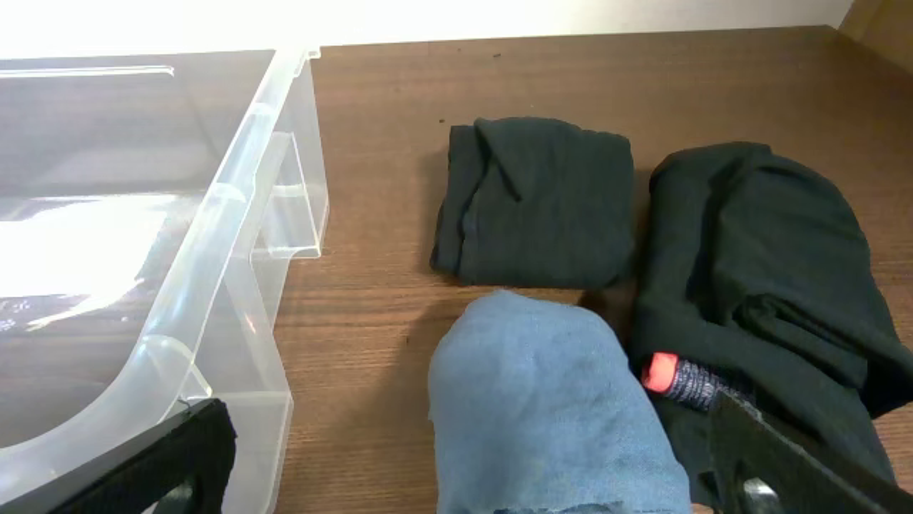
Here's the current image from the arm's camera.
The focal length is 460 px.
The real width of the black garment near (534, 219) is roughly 0.11 m.
